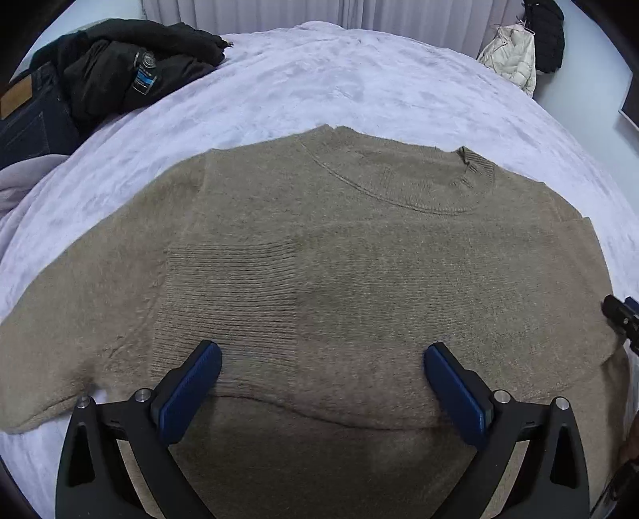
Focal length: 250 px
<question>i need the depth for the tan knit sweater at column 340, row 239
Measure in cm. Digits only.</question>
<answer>13.6</answer>
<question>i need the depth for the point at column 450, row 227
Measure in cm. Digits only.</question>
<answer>14.7</answer>
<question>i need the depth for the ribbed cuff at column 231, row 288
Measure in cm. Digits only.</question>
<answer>11.8</answer>
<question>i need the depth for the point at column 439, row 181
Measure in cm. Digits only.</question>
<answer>17.0</answer>
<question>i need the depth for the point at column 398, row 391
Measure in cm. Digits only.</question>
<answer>10.0</answer>
